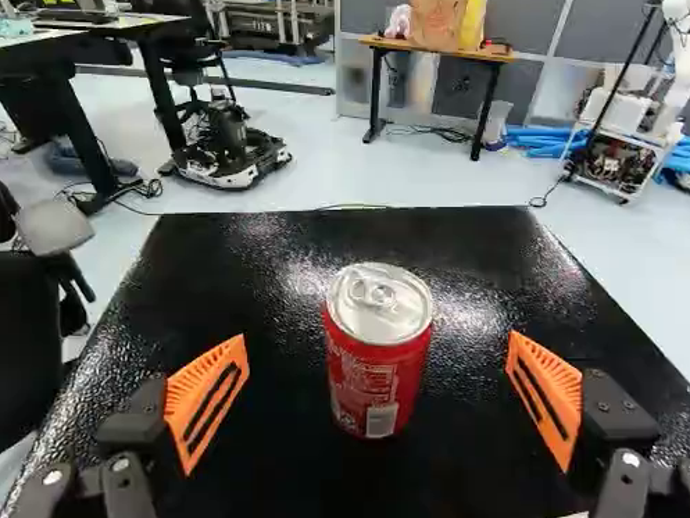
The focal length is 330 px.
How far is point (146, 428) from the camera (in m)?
0.109
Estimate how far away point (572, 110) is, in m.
2.769
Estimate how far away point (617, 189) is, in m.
2.258
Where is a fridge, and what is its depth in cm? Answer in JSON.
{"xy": [281, 507], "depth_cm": 18.2}
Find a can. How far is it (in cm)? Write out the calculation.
Location: (379, 383)
Edges: (325, 351), (428, 351)
Apparent size = 428 - 325 = 103 px
True size ≈ 5.5 cm
Depth = focal length * true size / apparent size = 330 * 5.5 / 103 = 17.6 cm
